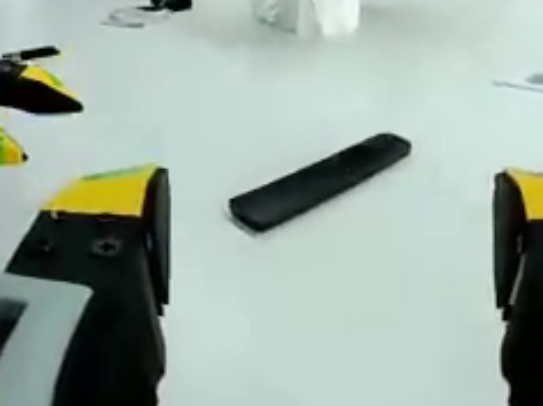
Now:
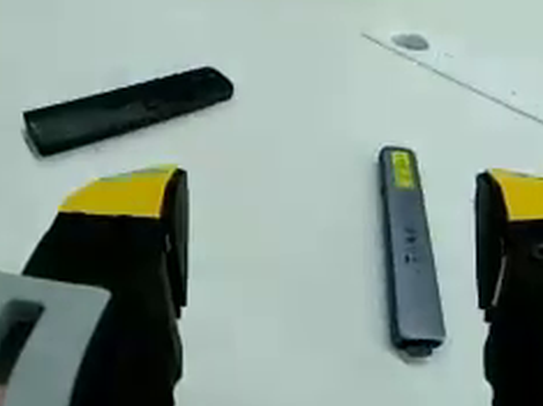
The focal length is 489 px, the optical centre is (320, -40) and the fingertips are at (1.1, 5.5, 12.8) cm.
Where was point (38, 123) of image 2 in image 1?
[243, 206]
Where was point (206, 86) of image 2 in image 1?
[388, 147]
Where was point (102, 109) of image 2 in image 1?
[302, 183]
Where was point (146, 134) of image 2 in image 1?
[347, 195]
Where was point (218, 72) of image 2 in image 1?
[393, 135]
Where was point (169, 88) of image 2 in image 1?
[356, 156]
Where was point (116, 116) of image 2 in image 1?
[318, 186]
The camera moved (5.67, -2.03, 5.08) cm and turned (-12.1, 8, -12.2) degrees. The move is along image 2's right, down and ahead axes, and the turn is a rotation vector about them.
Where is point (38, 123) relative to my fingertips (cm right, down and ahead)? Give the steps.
In image 1: (243, 206)
Lens distortion: too large to triangulate
Depth ≈ 24.8 cm
Right of the camera ≈ -17.1 cm
Down from the camera ≈ 9.9 cm
Offset = (right, down, depth) - fingertips = (-17.1, 9.9, 24.8) - (1.1, 5.5, 12.8) = (-18.2, 4.4, 12.0) cm
Is that point where the fingertips would close? no
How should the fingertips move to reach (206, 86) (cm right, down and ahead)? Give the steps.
In image 1: (388, 147)
Lens distortion: too large to triangulate
Depth ≈ 33.0 cm
Right of the camera ≈ -8.0 cm
Down from the camera ≈ 8.9 cm
Offset = (right, down, depth) - fingertips = (-8.0, 8.9, 33.0) - (1.1, 5.5, 12.8) = (-9.1, 3.4, 20.2) cm
Is that point where the fingertips would close? no
